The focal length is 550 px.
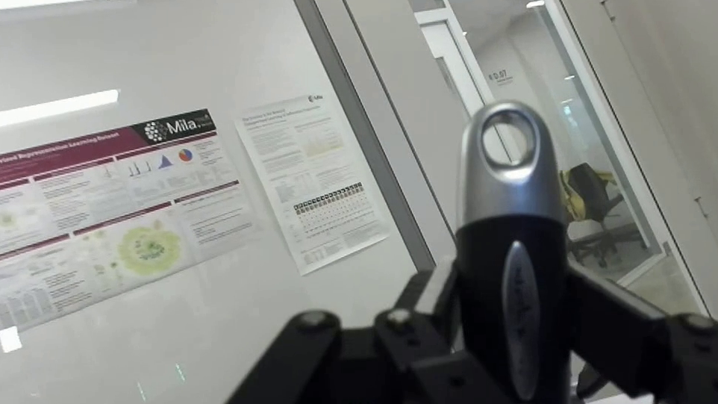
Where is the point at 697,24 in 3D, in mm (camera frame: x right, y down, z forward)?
(1066, -561, 1676)

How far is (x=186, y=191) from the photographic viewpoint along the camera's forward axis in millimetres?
1751

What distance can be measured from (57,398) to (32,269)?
1.128 feet

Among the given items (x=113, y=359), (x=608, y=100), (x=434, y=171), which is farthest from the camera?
(x=608, y=100)

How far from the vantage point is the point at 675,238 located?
1.756 metres

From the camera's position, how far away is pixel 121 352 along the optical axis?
5.073ft

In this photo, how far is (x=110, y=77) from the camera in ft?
5.758

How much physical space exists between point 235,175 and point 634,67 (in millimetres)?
1434

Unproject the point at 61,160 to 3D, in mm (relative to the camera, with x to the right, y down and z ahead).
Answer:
(-836, -114, 1628)

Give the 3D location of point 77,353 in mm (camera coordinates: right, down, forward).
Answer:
(-744, 404, 1504)

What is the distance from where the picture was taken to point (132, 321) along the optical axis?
5.188 ft

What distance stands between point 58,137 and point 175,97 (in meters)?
0.355

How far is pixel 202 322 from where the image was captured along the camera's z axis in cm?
165.5

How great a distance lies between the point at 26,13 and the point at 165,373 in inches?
44.34

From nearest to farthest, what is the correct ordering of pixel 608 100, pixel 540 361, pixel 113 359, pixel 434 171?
pixel 540 361
pixel 434 171
pixel 113 359
pixel 608 100

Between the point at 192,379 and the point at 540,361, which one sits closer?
the point at 540,361

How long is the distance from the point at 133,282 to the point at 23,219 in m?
0.319

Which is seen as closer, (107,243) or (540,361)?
(540,361)

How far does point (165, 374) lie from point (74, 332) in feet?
0.853

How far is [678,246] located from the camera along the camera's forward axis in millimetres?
1751

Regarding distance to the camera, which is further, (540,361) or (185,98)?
(185,98)

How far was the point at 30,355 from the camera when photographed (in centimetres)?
146.1

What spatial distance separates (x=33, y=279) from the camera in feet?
4.968
